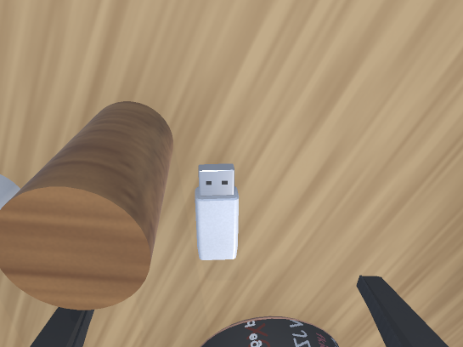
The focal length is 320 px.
The hand-frame displacement from the fingertips to the cylinder located at (x=89, y=213) is 1.2 inches to the left, 1.9 inches up and 1.2 inches back.
For the fingertips to be even with the spot at pixel (x=296, y=41), the arm must advance 1.4 inches.
Aligning the fingers with the plug located at (x=217, y=212), as seen in the wrist camera, takes a vertical move of 0.5 inches up.
Moving straight along its axis, the tool tip reaches the level of the plug located at (x=217, y=212) after 0.9 inches.
The remaining forward travel before the fingers are even with the spot at pixel (x=418, y=32) is 1.4 inches.
Measured in the wrist cam image, the spot at pixel (x=418, y=32)'s vertical distance from the end effector's aim line is 3.0 inches up.
